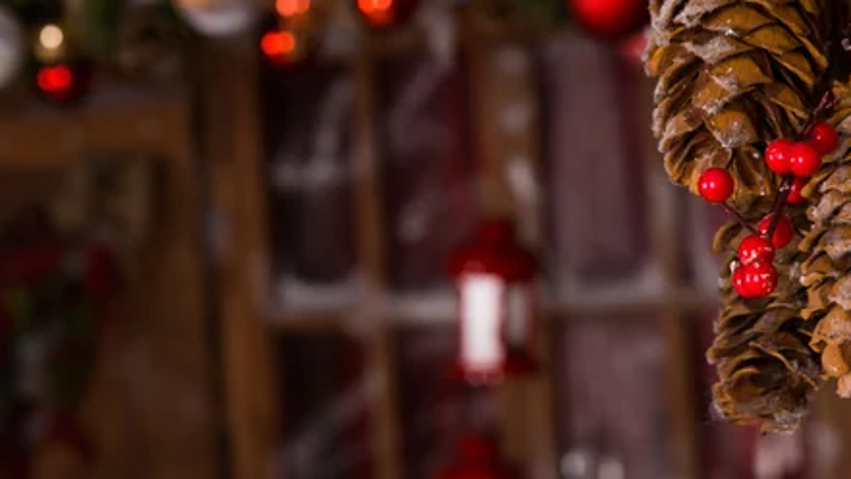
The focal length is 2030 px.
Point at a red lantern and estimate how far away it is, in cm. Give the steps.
Position in the image: (494, 304)
Edge pixels: (494, 221), (494, 381)
Size in the image = 381 - 221 = 160 px
Physical size: about 12.5 cm
Depth = focal length * physical size / size in the image = 2030 * 12.5 / 160 = 158.6 cm
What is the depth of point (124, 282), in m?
1.896
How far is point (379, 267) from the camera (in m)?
1.800
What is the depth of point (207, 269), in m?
1.865
